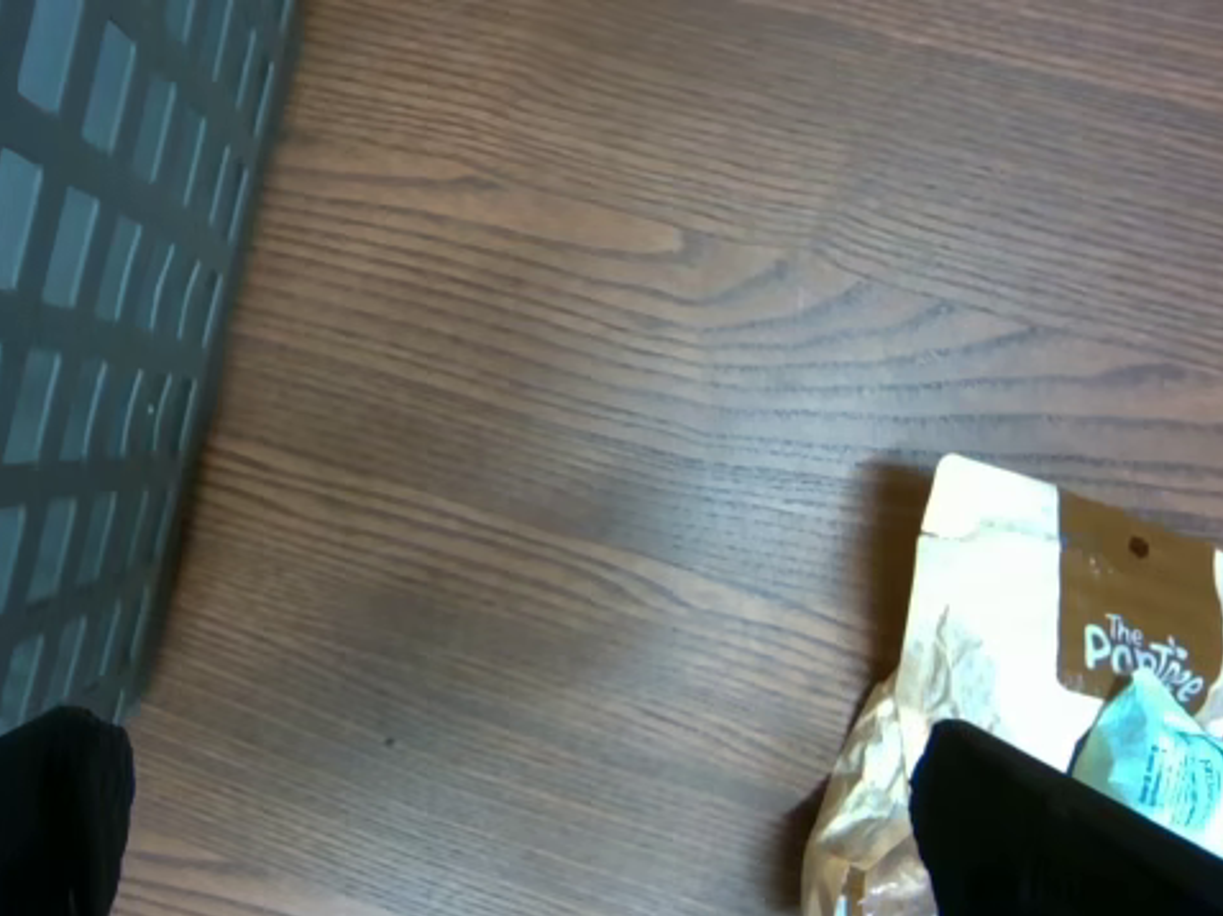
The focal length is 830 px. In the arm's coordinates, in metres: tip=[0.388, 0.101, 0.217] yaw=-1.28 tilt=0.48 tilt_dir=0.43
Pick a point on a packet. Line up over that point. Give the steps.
Packet: at (1183, 776)
Spot straight below the gripper: (549, 561)
Offset right in the image ≈ 0.186 m
Offset up in the image ≈ -0.052 m
Image right, in the arm's axes = (cos(yaw), sin(yaw)) = (cos(-1.28), sin(-1.28)) = (0.287, -0.958)
Image up, in the arm's axes = (-sin(yaw), cos(yaw)) = (0.958, 0.287)
Move = offset right × image right + offset up × image up = 0.186 × (0.287, -0.958) + (-0.052) × (0.958, 0.287) = (0.004, -0.193) m
Target = tip + move = (0.388, 0.101) + (0.004, -0.193) = (0.392, -0.092) m
Length of the move = √(0.004² + (-0.193)²) = 0.193 m
Already lined up (within 0.02 m)? 0.193 ≥ 0.02, so no
